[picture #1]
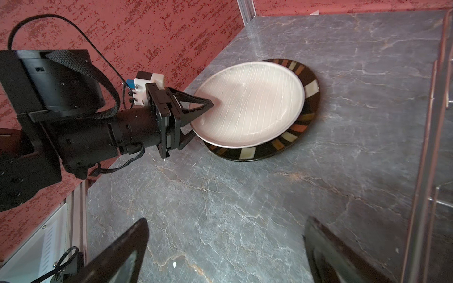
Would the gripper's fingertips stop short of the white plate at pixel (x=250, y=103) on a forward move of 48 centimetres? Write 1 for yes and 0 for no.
0

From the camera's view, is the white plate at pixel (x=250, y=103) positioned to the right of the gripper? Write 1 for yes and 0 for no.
1

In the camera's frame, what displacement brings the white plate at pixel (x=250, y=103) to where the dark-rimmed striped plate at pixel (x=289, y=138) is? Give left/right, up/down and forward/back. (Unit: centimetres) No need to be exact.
Right by 4 centimetres, then down by 6 centimetres, then back by 8 centimetres.

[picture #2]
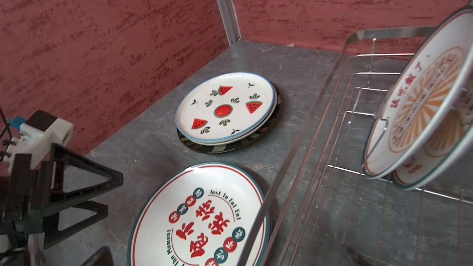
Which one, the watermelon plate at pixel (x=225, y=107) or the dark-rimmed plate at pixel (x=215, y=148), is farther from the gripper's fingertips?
The watermelon plate.

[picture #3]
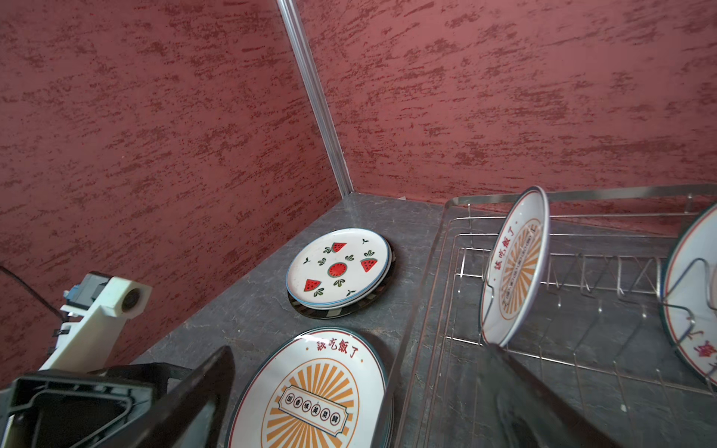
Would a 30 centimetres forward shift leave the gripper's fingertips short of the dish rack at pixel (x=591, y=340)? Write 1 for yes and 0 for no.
0

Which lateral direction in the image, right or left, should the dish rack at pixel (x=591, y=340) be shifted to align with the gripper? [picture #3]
Left.

